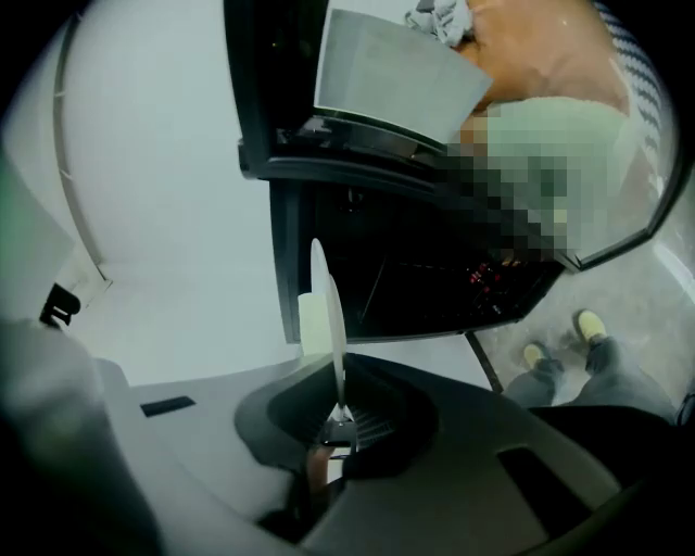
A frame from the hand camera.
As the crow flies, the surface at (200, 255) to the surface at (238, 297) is 296 millimeters.
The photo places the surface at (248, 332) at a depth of 664 millimeters.
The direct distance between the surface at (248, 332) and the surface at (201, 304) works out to 349 millimeters.
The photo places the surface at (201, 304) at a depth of 706 millimeters.
